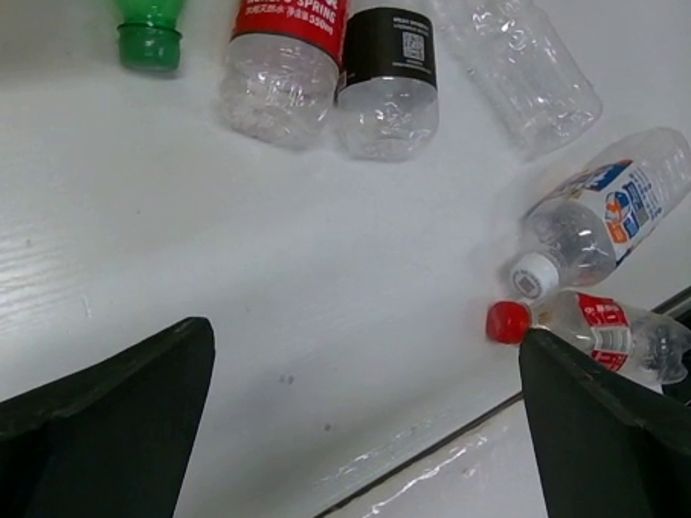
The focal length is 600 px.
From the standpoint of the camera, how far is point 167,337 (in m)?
0.130

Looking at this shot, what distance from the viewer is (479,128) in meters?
0.444

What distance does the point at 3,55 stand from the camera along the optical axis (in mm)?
307

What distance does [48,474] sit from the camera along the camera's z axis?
82 mm

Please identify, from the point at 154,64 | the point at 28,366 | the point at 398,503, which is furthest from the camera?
the point at 398,503

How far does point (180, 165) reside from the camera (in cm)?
34.1

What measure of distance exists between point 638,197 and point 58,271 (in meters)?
0.378

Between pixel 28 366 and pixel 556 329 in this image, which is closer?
pixel 28 366

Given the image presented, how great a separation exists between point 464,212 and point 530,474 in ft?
0.654

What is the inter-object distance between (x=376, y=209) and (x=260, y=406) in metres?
0.144

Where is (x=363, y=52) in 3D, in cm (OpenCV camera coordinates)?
(1.1, -11.9, 34.6)

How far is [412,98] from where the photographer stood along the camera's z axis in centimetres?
35.0

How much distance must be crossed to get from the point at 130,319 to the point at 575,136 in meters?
0.314

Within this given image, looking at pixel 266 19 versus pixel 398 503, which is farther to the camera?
pixel 398 503

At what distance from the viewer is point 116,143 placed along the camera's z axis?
327mm

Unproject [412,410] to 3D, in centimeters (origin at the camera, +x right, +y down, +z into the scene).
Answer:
(4.5, 10.0, 39.4)

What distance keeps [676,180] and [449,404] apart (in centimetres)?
25.0

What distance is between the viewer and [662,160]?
1.460 feet

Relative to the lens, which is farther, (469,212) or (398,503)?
(469,212)

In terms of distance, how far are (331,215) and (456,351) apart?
13.0 cm

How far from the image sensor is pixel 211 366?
0.494 ft

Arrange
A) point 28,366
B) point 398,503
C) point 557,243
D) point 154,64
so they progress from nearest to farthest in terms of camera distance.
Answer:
1. point 28,366
2. point 154,64
3. point 398,503
4. point 557,243

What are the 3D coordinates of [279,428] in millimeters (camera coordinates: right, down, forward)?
(-38, 99, 352)
